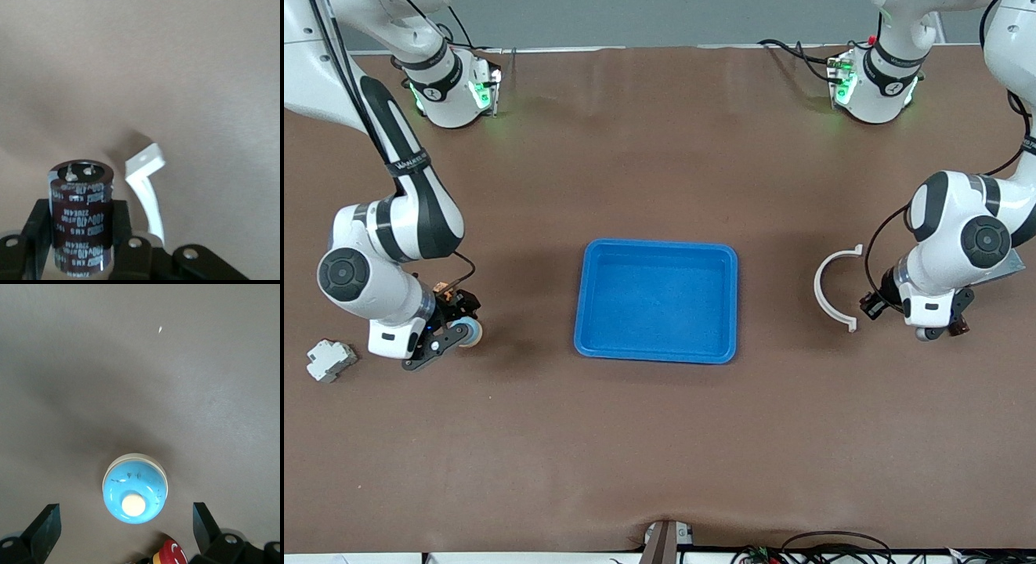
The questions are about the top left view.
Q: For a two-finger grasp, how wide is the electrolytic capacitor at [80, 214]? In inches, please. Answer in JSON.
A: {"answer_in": 1.1}
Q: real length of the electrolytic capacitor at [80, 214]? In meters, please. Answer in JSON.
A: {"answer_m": 0.054}
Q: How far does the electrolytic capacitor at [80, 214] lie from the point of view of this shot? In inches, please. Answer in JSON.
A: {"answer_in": 5.4}
